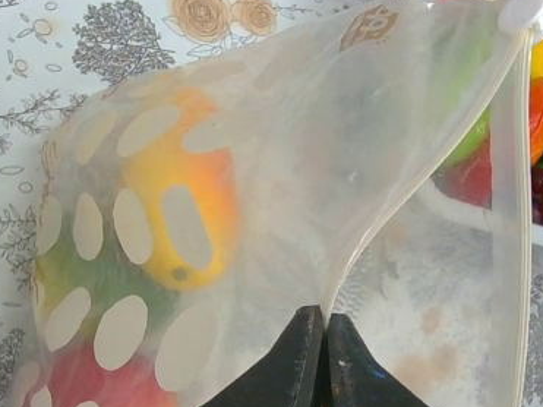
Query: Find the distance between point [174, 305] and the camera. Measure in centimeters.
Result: 20.0 cm
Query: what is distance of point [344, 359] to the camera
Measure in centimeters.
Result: 10.2 cm
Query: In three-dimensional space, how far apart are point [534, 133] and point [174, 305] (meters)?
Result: 0.332 m
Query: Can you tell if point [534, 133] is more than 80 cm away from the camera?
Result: Nope
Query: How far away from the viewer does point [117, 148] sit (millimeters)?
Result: 248 mm
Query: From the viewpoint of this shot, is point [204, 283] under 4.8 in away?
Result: Nope
